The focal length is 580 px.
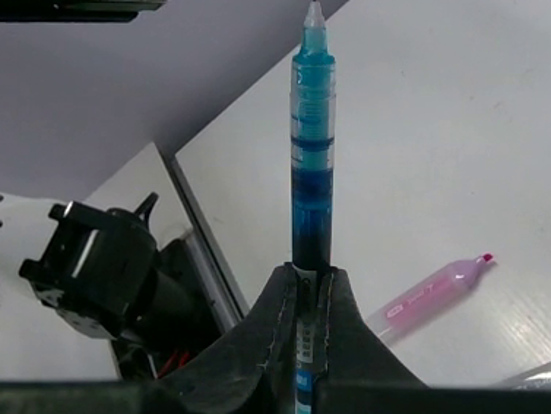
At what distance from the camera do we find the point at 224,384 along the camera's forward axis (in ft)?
0.25

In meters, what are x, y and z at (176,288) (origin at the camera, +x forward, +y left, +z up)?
(0.493, 0.082, -0.069)

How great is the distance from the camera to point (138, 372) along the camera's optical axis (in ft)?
1.74

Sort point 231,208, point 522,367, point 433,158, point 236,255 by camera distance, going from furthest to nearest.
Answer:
1. point 231,208
2. point 236,255
3. point 433,158
4. point 522,367

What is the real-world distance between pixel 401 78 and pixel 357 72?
59 mm

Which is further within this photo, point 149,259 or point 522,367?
point 149,259

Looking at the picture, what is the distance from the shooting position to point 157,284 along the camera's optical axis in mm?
471

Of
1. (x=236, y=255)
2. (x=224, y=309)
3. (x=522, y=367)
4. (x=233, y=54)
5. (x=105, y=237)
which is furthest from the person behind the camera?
(x=233, y=54)

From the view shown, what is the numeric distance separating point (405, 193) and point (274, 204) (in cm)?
14.1

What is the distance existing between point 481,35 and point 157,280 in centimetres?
36.1

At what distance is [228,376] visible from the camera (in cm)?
8.0

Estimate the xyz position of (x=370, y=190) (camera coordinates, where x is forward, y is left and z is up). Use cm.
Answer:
(49.0, -8.2, 1.4)

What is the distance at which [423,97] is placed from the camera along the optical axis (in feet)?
1.69

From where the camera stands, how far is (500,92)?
46.5cm

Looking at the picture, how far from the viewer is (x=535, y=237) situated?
1.231ft

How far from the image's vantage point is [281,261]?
1.662 feet

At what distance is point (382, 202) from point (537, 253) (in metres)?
0.14

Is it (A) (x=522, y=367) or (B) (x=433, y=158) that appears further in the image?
(B) (x=433, y=158)

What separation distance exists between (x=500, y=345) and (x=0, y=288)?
0.65 meters

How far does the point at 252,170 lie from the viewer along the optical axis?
1.985ft

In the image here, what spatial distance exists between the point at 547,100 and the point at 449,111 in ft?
0.27

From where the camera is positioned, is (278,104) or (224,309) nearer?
(224,309)

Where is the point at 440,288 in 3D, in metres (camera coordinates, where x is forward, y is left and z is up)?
(0.389, -0.114, -0.057)
